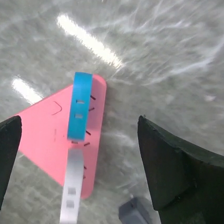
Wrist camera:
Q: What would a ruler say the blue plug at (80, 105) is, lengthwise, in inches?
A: 2.4 in.
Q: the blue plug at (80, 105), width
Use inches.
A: 0.6 in.
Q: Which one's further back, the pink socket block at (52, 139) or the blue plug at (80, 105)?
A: The pink socket block.
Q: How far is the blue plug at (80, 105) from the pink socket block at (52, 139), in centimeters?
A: 8.1 cm.
